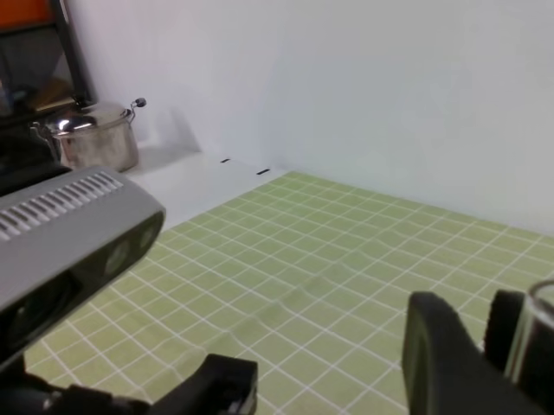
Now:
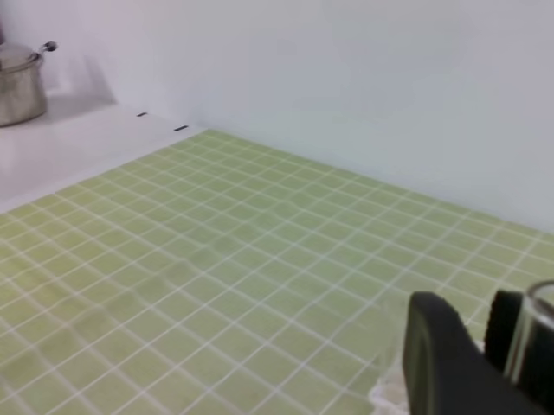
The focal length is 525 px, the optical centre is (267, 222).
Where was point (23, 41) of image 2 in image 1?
[115, 99]
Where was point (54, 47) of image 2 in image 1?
[143, 103]
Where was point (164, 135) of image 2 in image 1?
[248, 179]
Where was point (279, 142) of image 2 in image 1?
[362, 181]
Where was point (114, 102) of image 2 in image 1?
[199, 150]
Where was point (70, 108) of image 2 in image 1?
[159, 158]
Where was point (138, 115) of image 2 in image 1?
[221, 161]
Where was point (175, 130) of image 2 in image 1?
[257, 173]
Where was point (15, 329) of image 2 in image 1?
[121, 371]
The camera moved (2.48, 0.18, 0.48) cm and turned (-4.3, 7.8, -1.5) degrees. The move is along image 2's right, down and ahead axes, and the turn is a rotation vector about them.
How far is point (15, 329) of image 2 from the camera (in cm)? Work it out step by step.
Same point in image 1: (121, 371)
Lens distortion: small
Without the rotation = (121, 371) rotated by (4.3, -7.8, 1.5) degrees = (40, 330)
Parallax in x = 40 − 15 = 25 px
Pixels from centre = 40 − 267 = -227 px
Depth = (focal length × move right − pixels from centre × move ahead) / parallax = (525 × 2.48 − (-227) × 0.48) / 25 = (1302 − (-108.96)) / 25 = 1410.96 / 25 = 56.4 cm
